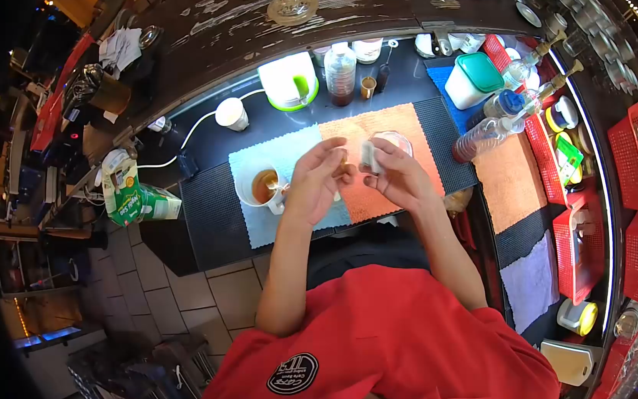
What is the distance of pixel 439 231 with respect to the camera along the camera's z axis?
35.2 cm

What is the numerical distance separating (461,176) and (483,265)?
1.624 feet

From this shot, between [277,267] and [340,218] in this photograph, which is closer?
[277,267]

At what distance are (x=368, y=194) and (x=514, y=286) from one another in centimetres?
60.4

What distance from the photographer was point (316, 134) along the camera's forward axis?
64.5cm

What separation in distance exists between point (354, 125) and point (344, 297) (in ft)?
1.558

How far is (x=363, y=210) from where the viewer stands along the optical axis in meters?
0.616

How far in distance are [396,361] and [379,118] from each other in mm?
600

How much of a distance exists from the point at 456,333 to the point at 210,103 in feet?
3.241

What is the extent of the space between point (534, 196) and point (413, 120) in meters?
0.521

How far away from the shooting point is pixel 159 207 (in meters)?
0.576

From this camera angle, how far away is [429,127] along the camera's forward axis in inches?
24.58

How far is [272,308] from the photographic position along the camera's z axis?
1.155 ft

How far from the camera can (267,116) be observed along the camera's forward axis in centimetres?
72.8

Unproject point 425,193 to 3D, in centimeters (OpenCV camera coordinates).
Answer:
(16.8, -1.0, 34.7)

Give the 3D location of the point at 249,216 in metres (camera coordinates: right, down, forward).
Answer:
(-0.200, 0.050, 0.654)

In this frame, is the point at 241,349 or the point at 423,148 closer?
the point at 241,349

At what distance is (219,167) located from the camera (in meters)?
0.679

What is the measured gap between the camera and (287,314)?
34.9cm

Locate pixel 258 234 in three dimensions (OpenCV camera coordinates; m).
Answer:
(-0.172, 0.097, 0.645)
